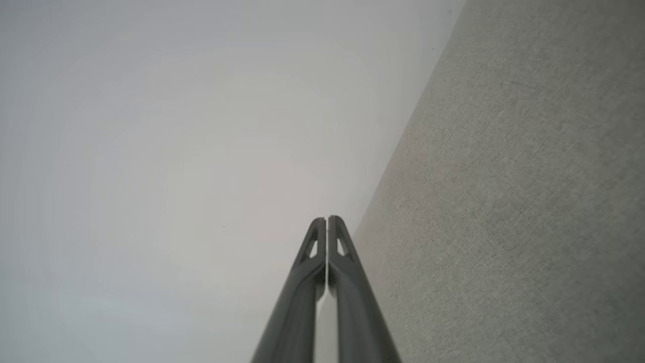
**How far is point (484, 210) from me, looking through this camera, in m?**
roughly 0.193m

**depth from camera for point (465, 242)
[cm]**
roughly 20.3cm

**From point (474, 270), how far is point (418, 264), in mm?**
roughly 72mm

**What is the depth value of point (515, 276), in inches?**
roughly 6.2in

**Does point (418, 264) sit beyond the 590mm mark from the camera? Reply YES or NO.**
NO

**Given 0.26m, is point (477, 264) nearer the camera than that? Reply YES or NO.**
YES

